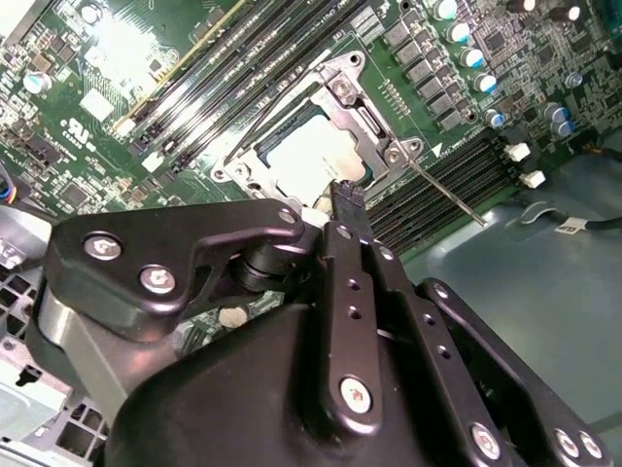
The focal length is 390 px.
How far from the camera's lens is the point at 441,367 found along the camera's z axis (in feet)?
0.26

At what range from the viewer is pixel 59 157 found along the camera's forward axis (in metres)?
0.21

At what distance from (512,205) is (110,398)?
0.744 feet

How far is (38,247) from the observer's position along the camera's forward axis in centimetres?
25.2

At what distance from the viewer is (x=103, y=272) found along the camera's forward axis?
6.6 cm

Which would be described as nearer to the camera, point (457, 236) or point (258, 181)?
point (258, 181)

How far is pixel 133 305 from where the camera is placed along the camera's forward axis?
0.07m

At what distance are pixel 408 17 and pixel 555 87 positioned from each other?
8.6cm

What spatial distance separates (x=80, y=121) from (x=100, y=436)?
0.19 m

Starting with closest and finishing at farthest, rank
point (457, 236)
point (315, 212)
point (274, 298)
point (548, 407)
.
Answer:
point (548, 407)
point (315, 212)
point (457, 236)
point (274, 298)

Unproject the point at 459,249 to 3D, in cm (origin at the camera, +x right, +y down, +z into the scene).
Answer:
(9.1, 1.1, 23.3)

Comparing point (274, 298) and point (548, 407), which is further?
point (274, 298)

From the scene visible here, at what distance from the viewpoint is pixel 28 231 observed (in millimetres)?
246

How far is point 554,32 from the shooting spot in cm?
18.3

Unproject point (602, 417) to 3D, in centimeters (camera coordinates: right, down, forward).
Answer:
(9.9, 6.3, 13.0)

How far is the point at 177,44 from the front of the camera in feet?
0.60

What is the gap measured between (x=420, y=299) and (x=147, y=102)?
16.5 centimetres

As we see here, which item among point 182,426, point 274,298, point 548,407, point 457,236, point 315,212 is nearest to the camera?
point 182,426

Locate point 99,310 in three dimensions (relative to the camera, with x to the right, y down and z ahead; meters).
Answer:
(-0.037, 0.014, 0.067)

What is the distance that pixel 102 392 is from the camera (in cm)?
6.5

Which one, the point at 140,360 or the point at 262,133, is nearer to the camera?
the point at 140,360

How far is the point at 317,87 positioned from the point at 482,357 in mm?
145

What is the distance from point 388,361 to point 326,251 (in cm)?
3.4
